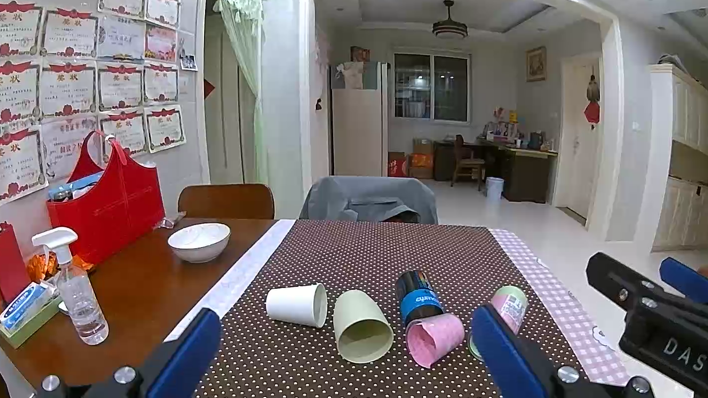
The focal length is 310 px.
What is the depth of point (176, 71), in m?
1.221
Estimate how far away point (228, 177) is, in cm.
248.2
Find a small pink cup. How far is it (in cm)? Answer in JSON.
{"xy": [435, 339], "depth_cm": 38.0}
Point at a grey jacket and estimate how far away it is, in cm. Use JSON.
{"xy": [368, 199], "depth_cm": 116.9}
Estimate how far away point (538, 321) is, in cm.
45.1
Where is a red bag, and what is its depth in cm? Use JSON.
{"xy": [107, 204], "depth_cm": 69.6}
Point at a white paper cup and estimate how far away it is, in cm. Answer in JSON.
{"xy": [297, 305], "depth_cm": 46.4}
